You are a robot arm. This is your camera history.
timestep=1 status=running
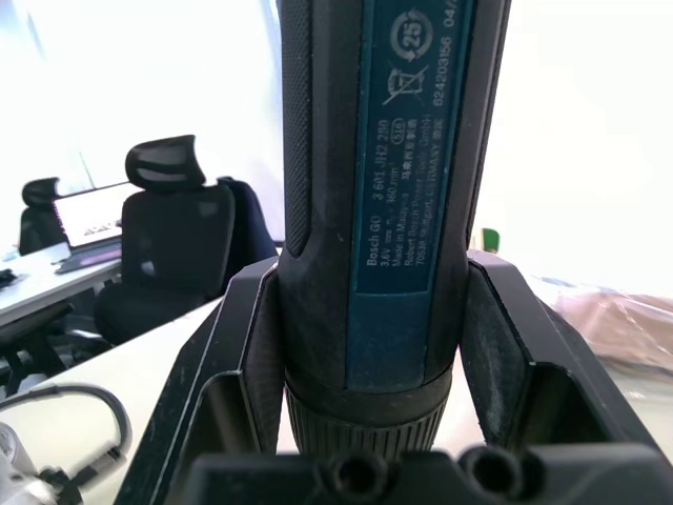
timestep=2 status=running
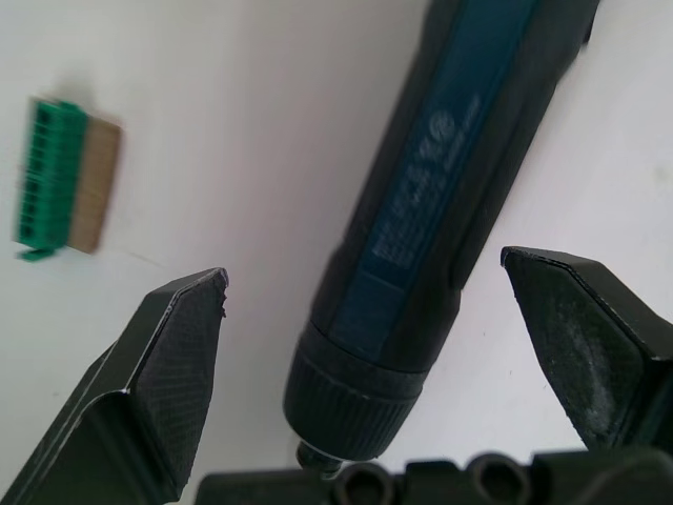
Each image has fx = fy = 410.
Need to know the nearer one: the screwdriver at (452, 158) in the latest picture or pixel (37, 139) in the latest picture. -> The screwdriver at (452, 158) in the latest picture.
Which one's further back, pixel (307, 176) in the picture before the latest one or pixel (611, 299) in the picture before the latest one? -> Pixel (611, 299) in the picture before the latest one.
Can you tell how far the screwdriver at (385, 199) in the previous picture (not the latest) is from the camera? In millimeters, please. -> Approx. 63 millimeters.
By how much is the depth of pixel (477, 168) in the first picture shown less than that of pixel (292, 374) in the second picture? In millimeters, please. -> 41 millimeters.
